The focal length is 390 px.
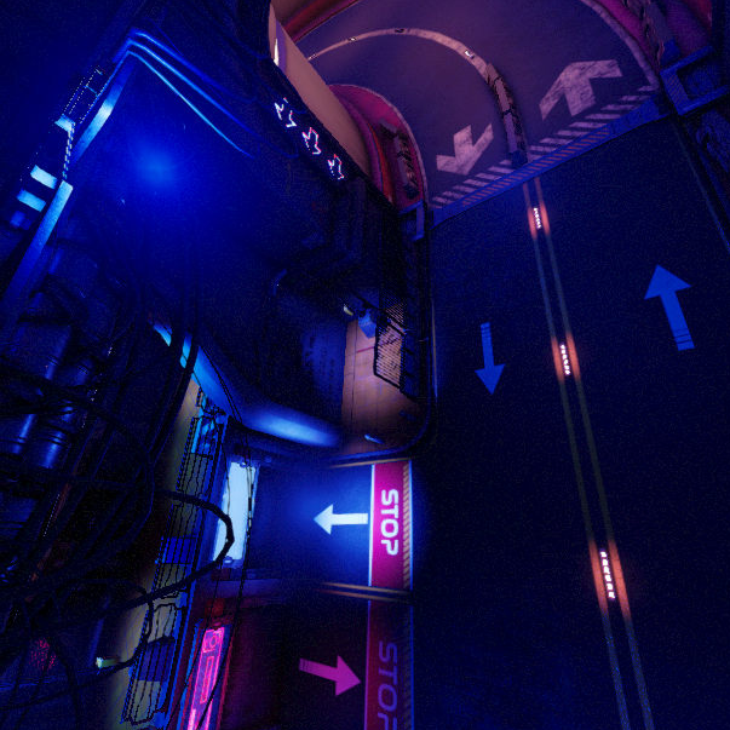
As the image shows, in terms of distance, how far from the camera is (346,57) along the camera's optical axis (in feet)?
107

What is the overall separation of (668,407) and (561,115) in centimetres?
1315

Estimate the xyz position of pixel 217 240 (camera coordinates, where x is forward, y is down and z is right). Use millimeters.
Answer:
(14488, -4644, -5507)

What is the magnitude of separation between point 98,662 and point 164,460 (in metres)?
7.79

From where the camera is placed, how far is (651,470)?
404 inches

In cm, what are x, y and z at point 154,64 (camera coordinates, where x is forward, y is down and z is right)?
(921, -710, -498)

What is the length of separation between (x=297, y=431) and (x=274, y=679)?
9.53 metres

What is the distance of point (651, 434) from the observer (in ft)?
34.6

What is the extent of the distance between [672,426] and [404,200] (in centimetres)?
1593

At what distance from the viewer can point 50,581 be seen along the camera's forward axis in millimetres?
3061

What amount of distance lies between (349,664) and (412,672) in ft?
8.43

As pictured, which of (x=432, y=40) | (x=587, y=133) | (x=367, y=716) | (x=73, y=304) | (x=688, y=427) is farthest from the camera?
(x=432, y=40)

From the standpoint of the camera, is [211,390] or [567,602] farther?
[211,390]

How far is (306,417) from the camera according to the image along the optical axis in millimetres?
15601

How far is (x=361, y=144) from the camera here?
21.9m

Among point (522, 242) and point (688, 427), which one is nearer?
point (688, 427)

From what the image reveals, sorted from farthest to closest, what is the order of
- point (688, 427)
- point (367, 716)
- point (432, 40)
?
point (432, 40)
point (367, 716)
point (688, 427)

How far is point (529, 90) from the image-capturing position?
1812 cm

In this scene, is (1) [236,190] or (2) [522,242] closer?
(1) [236,190]

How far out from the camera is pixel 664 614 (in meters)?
9.15

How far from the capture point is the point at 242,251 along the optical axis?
15.4 metres

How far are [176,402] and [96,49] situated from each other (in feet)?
22.0

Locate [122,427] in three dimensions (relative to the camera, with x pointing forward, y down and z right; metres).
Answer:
(3.82, 0.62, -2.37)
